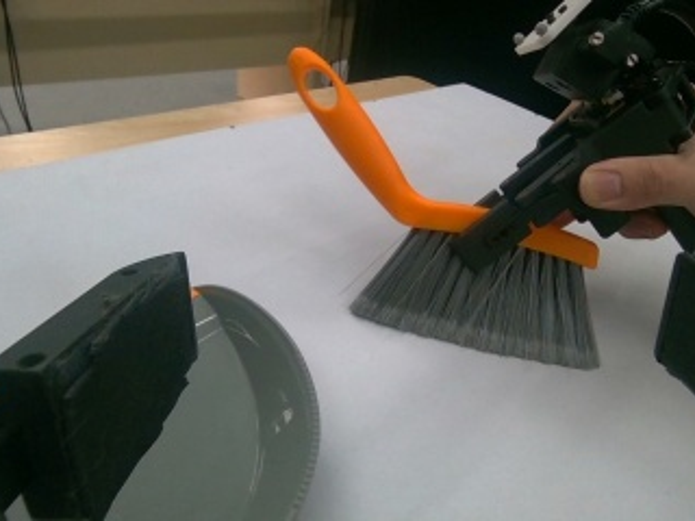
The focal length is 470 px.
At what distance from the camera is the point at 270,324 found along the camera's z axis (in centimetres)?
22.4

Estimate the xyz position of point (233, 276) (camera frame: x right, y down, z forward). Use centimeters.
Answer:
(-6.8, 1.0, 28.9)

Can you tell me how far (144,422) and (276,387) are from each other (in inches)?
5.29

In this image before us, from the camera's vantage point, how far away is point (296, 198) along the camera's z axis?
37.1cm

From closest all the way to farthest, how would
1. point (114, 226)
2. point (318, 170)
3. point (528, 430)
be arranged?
point (528, 430)
point (114, 226)
point (318, 170)

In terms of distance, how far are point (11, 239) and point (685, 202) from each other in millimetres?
366

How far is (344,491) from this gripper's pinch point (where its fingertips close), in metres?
0.124

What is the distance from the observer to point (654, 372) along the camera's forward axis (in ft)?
0.870

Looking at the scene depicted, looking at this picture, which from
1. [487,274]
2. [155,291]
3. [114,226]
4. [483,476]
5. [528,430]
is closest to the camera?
[155,291]

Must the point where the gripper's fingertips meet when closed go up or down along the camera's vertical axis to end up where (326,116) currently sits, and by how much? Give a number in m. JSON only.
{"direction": "up", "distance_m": 0.077}

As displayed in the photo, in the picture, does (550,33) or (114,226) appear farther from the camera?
(114,226)

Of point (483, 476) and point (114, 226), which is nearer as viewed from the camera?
point (483, 476)

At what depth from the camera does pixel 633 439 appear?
22.7 cm

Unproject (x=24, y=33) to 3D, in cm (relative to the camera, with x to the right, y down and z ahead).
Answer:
(-84.1, -59.4, 127.7)

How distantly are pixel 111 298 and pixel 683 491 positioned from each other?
0.253 metres

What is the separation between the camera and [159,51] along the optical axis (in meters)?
1.499

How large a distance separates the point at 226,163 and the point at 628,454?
345mm

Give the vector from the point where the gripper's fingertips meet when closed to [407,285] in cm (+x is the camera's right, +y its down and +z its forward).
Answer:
(1.8, 1.2, 16.1)

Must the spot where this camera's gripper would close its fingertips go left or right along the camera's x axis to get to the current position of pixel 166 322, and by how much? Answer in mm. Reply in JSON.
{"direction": "left", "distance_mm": 47}

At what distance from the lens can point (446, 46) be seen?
3.982ft

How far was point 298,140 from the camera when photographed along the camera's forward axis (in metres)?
0.460

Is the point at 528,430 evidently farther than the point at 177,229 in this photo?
No

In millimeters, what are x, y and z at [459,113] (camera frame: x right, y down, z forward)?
(141, -185, 586)

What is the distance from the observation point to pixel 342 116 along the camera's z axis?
0.246 meters

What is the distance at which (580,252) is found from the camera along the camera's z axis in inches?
10.37

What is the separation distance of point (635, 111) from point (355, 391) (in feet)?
0.615

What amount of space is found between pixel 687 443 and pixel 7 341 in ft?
1.106
